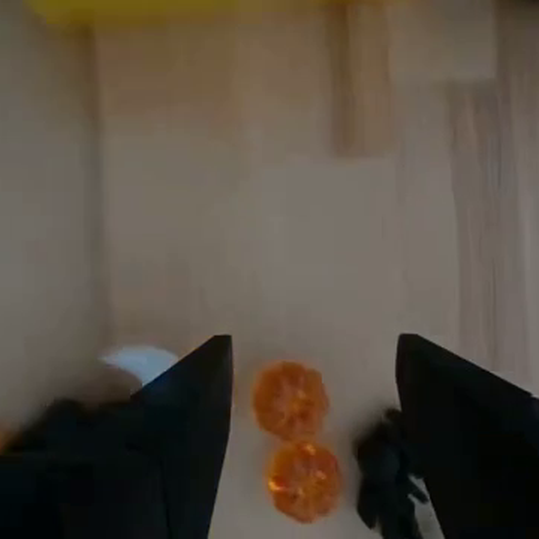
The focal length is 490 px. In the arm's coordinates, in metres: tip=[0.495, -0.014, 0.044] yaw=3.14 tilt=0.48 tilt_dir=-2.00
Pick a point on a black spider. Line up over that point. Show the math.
Black spider: pixel (387, 491)
Where the gripper would land: (269, 340)
Gap right in the image ≈ 0.036 m
Gap up in the image ≈ -0.047 m
Image right, in the arm's axes = (cos(yaw), sin(yaw)) = (cos(3.14), sin(3.14)) = (-1.000, 0.002)
Image up, in the arm's axes = (-sin(yaw), cos(yaw)) = (-0.002, -1.000)
Move = gap right × image right + gap up × image up = 0.036 × (-1.000, 0.002) + (-0.047) × (-0.002, -1.000) = (-0.036, 0.047) m
Goal = tip + move = (0.495, -0.014) + (-0.036, 0.047) = (0.459, 0.033) m
Distance to move = √((-0.036)² + 0.047²) = 0.059 m
Lined up before the move (within 0.02 m)? 0.059 ≥ 0.02, so no
